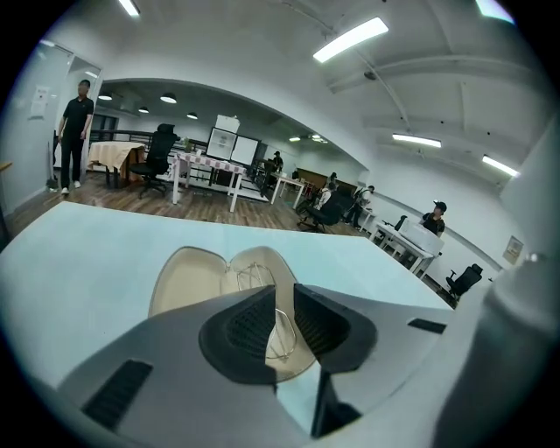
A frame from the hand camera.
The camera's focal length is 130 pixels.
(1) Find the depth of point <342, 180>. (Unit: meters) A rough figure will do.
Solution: 5.51 meters
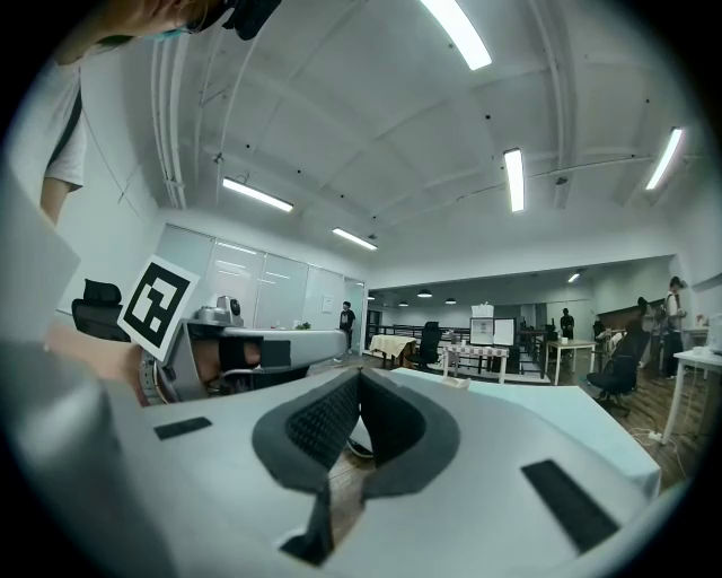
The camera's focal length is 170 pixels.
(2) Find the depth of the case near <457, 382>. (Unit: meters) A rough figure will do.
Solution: 0.82 meters
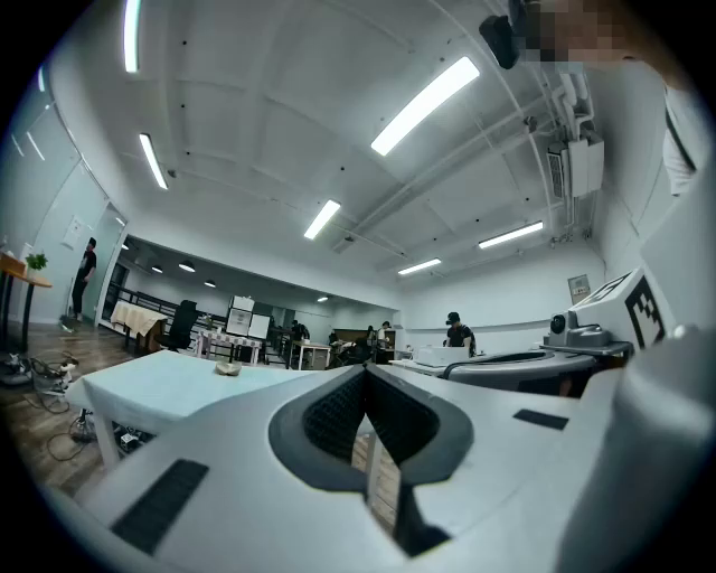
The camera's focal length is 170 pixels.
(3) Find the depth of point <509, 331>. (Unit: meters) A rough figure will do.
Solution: 3.14 meters
